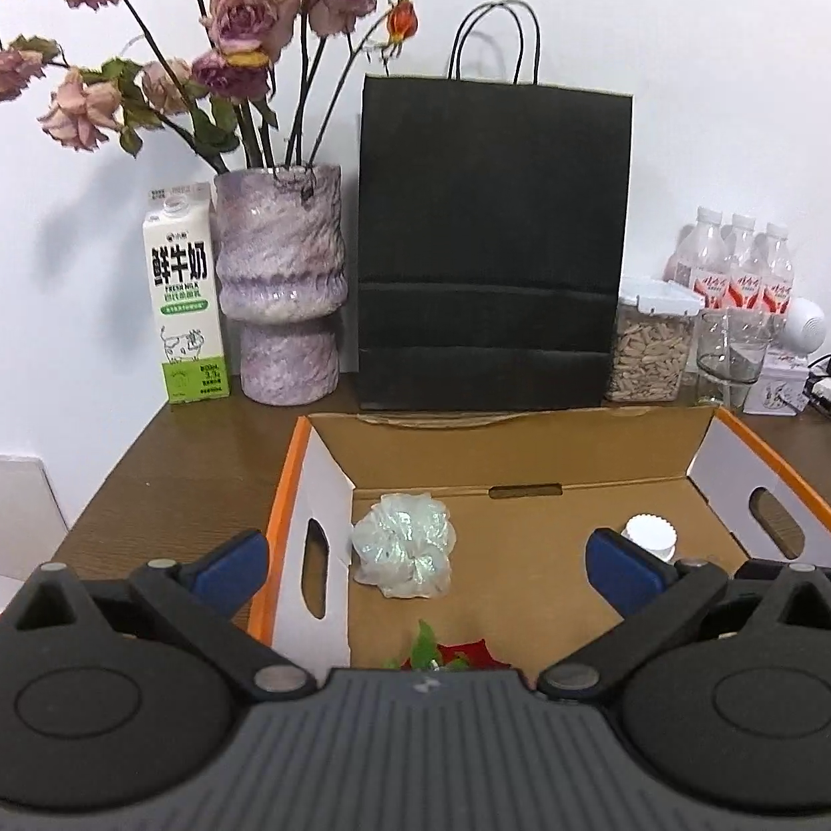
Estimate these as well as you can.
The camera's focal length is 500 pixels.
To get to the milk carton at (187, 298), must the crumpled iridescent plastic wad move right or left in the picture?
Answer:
left
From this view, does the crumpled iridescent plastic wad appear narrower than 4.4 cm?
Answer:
Nope
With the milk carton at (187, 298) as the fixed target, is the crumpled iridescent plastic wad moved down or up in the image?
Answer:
up
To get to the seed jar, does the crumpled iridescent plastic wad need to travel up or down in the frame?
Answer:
up
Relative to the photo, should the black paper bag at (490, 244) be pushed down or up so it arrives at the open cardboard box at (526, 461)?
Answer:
down
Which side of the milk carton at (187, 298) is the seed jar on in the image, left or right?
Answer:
right
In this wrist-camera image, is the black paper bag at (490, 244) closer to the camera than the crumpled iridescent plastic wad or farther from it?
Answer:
farther
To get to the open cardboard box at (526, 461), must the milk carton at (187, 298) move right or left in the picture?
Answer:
right
